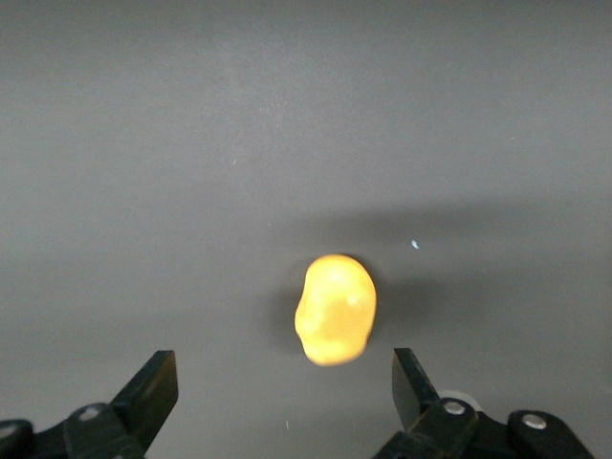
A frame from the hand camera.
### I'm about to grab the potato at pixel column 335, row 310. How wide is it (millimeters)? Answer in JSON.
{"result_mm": 64}

